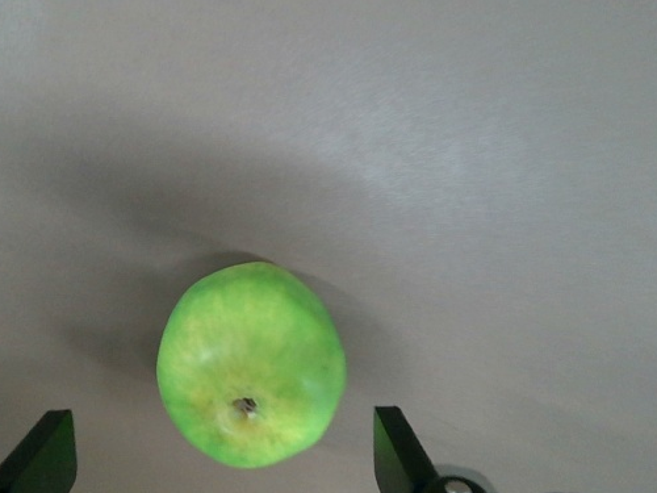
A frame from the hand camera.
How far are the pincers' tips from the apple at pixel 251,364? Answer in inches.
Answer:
~0.9 in
